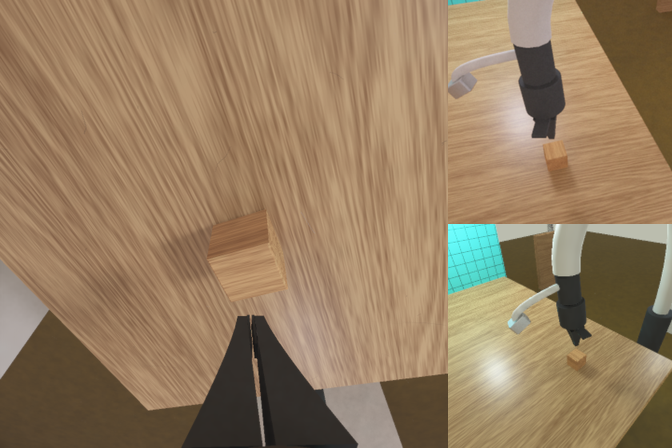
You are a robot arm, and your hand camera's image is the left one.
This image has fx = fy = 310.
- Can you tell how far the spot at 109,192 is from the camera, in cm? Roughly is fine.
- About 20 centimeters.
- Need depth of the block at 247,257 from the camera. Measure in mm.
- Approximately 169 millimeters.
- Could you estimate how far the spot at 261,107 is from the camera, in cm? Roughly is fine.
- Depth: 16 centimeters.
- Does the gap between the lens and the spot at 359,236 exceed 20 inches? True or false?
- False.
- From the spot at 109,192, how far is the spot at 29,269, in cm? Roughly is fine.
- That's roughly 11 centimeters.
